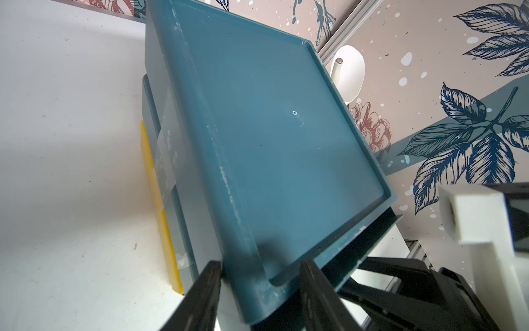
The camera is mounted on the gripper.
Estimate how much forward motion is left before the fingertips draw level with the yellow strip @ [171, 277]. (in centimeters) 9cm
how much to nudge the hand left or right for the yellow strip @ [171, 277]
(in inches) left by 5in
